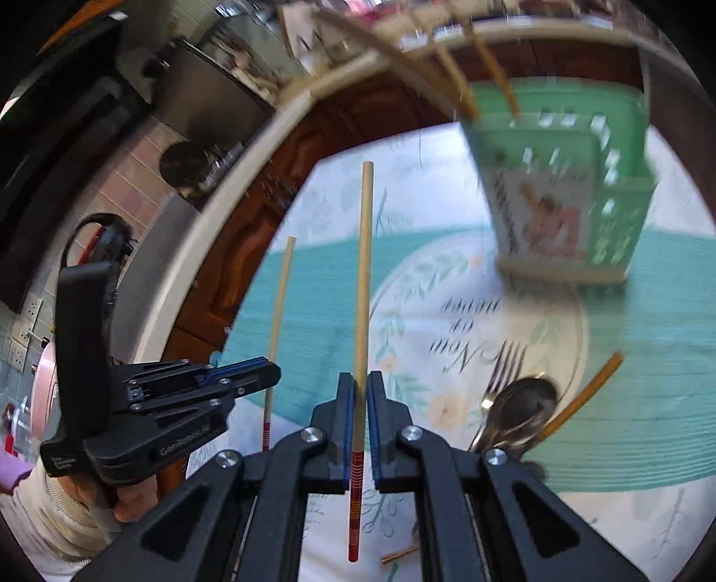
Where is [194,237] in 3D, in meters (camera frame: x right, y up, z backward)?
(-0.333, 0.142, -0.468)

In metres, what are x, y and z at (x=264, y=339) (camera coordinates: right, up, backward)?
(-0.126, -0.042, -0.346)

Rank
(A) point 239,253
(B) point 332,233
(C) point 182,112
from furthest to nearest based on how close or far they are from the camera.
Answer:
(C) point 182,112 → (A) point 239,253 → (B) point 332,233

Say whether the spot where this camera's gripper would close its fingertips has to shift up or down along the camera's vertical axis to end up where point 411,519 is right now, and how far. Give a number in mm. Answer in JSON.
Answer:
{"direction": "down", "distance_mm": 124}

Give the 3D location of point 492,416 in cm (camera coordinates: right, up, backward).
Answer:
(9.1, -7.4, -16.2)

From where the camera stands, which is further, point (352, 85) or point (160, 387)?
point (352, 85)

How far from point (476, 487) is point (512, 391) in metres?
0.12

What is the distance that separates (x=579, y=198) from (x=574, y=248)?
1.93 inches

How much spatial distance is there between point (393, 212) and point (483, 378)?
8.97 inches

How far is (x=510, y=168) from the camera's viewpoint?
12.6cm

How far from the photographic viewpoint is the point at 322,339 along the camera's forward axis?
0.29 m

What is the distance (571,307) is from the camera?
0.17m

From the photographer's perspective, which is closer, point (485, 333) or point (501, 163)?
point (501, 163)

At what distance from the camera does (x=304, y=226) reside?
0.42 meters

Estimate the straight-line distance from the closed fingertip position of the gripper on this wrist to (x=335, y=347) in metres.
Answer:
0.15

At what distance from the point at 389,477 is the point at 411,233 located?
0.878ft

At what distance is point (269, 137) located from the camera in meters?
0.60

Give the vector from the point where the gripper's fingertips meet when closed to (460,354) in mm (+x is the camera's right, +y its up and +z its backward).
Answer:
(79, -1, -77)

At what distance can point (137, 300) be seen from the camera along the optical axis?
420 millimetres

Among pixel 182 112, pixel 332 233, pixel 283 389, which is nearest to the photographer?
pixel 283 389

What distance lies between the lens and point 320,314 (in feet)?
1.02

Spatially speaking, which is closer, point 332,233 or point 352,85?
point 332,233

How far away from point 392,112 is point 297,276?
75.0 centimetres

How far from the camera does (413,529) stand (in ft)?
0.51

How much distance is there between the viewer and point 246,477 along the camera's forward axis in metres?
0.06

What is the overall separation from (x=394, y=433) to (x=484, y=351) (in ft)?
0.47

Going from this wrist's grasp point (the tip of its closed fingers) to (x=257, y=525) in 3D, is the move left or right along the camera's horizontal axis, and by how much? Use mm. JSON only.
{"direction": "left", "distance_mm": 24}
